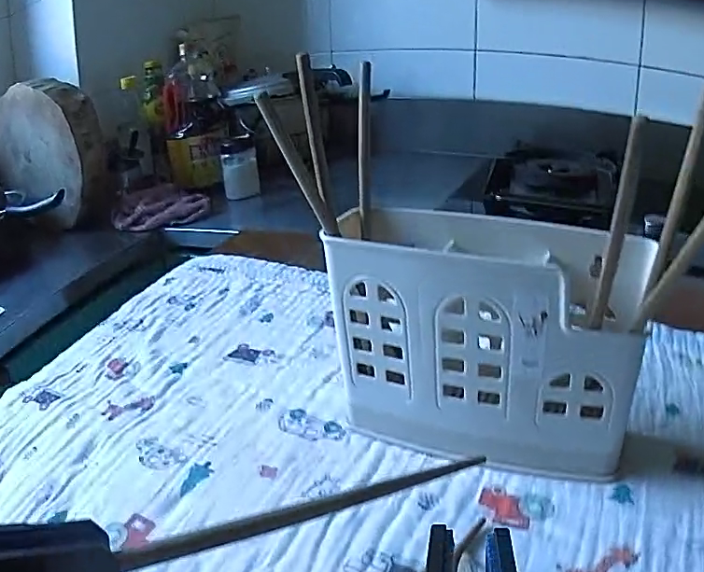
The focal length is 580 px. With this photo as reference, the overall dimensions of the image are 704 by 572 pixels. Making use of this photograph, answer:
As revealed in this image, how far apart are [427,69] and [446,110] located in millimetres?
106

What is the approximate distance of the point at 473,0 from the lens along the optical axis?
1069 mm

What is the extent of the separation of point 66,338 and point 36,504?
1.587 ft

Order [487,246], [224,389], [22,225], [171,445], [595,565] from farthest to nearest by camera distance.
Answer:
1. [22,225]
2. [224,389]
3. [171,445]
4. [487,246]
5. [595,565]

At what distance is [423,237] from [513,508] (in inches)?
7.14

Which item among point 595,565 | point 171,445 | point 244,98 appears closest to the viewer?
point 595,565

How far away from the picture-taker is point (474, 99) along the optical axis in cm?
115.4

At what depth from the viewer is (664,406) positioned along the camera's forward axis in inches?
15.05

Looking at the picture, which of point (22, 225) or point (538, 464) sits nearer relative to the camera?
point (538, 464)

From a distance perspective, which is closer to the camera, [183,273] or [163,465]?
[163,465]

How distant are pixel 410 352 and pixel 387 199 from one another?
0.619 meters

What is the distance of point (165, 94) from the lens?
1.048 m

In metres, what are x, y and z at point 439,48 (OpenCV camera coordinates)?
(0.162, -0.511, 1.147)

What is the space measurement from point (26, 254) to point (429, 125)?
84.1 centimetres

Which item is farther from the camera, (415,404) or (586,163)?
(586,163)

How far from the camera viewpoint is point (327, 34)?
1.241m

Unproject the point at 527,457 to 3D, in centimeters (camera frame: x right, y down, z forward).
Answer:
(10.9, 10.7, 33.6)

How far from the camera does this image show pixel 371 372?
0.373 meters

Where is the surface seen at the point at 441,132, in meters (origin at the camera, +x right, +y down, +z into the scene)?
(0.178, -0.333, 1.193)

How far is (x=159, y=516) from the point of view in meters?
0.338

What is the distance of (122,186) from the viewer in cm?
101.7

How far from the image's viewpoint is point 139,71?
109.7 centimetres

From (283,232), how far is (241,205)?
0.214 metres
